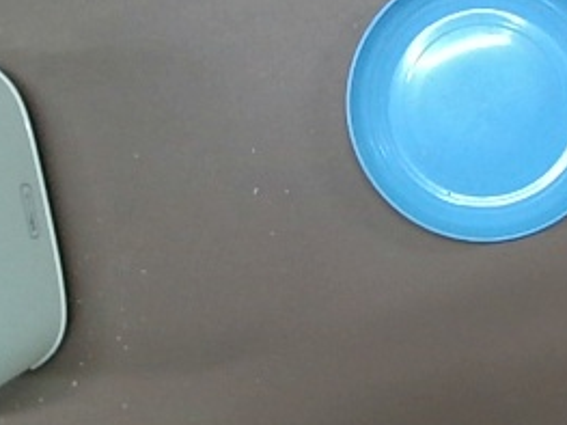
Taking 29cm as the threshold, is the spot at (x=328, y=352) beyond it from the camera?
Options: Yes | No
Yes
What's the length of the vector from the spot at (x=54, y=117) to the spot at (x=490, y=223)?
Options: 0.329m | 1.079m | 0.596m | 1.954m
0.329m
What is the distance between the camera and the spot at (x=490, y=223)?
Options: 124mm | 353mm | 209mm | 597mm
597mm
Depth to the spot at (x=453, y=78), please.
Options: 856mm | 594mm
594mm
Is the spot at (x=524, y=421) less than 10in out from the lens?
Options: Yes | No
No
